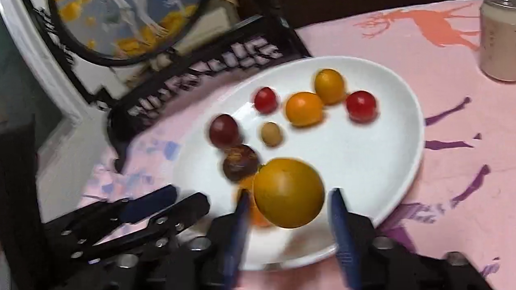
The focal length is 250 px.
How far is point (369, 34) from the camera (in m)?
0.37
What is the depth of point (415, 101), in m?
0.19
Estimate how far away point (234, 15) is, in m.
1.02
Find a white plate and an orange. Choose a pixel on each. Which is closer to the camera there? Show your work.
White plate: at (372, 161), depth ≈ 20.3 cm
Orange: at (304, 108), depth ≈ 24.7 cm
Depths: 20.3 < 24.7
Closer to the camera: white plate
